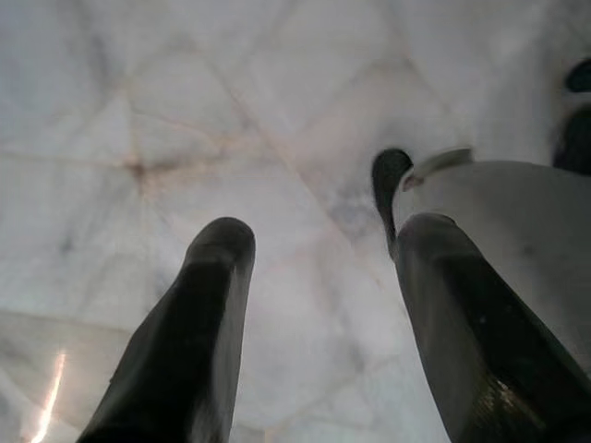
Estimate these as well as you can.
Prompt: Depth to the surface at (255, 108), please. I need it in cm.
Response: Roughly 60.3 cm

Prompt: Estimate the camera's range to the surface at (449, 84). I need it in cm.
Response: Roughly 56.7 cm

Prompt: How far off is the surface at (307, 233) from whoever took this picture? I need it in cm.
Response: Roughly 63.3 cm

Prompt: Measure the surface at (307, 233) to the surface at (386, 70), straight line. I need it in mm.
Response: Roughly 288 mm

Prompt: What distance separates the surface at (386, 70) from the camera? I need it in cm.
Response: Roughly 57.2 cm

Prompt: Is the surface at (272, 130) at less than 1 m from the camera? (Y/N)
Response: Y

